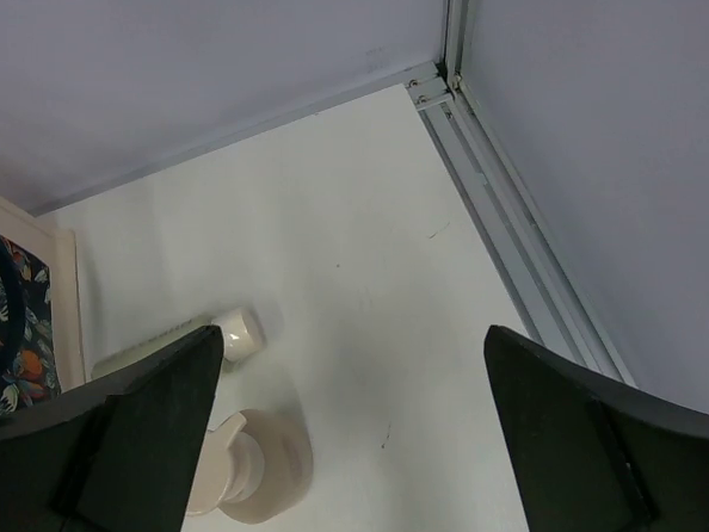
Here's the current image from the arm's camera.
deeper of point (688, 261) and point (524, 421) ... point (688, 261)
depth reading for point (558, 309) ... 495 millimetres
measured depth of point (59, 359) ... 494 millimetres
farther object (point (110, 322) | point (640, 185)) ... point (110, 322)
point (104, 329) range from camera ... 533 millimetres
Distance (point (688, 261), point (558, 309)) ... 157 millimetres
